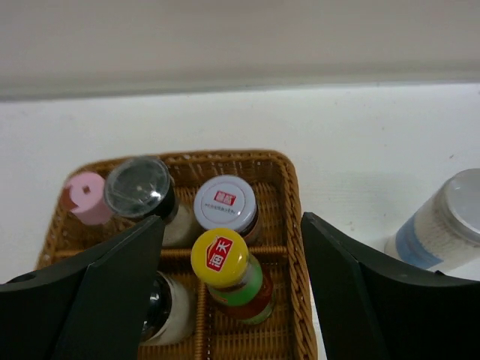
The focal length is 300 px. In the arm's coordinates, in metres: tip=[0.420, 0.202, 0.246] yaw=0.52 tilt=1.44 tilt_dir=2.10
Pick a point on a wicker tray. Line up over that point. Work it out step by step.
Wicker tray: pixel (286, 337)
Spot straight below the gripper: (238, 239)
Error right in the picture ≈ 0.024 m
Error up in the picture ≈ -0.035 m
Picture right, in the arm's axes = (cos(yaw), sin(yaw)) = (cos(0.52), sin(0.52)) = (0.868, 0.497)
Picture up, in the arm's axes = (-sin(yaw), cos(yaw)) = (-0.497, 0.868)
Move = error right × picture right + error up × picture up = 0.024 × (0.868, 0.497) + (-0.035) × (-0.497, 0.868) = (0.038, -0.018) m
Target = tip + move = (0.420, 0.202) + (0.038, -0.018) = (0.458, 0.184) m
Length of the move = √(0.038² + (-0.018)²) = 0.042 m
Lined up before the move (within 0.02 m)? 0.042 ≥ 0.02, so no
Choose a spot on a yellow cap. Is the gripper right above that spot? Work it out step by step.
Yellow cap: pixel (219, 259)
Spot straight below the gripper: (238, 239)
Error right in the picture ≈ -0.010 m
Error up in the picture ≈ -0.010 m
Picture right, in the arm's axes = (cos(yaw), sin(yaw)) = (cos(0.52), sin(0.52)) = (0.868, 0.497)
Picture up, in the arm's axes = (-sin(yaw), cos(yaw)) = (-0.497, 0.868)
Move = error right × picture right + error up × picture up = -0.010 × (0.868, 0.497) + (-0.010) × (-0.497, 0.868) = (-0.004, -0.014) m
Target = tip + move = (0.420, 0.202) + (-0.004, -0.014) = (0.416, 0.188) m
Length of the move = √((-0.004)² + (-0.014)²) = 0.015 m
Lined up (within 0.02 m)? 0.015 < 0.02, so yes
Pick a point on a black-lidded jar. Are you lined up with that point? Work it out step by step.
Black-lidded jar: pixel (139, 193)
Spot straight below the gripper: (238, 239)
Error right in the picture ≈ -0.095 m
Error up in the picture ≈ 0.071 m
Picture right, in the arm's axes = (cos(yaw), sin(yaw)) = (cos(0.52), sin(0.52)) = (0.868, 0.497)
Picture up, in the arm's axes = (-sin(yaw), cos(yaw)) = (-0.497, 0.868)
Move = error right × picture right + error up × picture up = -0.095 × (0.868, 0.497) + 0.071 × (-0.497, 0.868) = (-0.118, 0.014) m
Target = tip + move = (0.420, 0.202) + (-0.118, 0.014) = (0.302, 0.216) m
Length of the move = √((-0.118)² + 0.014²) = 0.119 m
Lined up (within 0.02 m)? 0.119 ≥ 0.02, so no
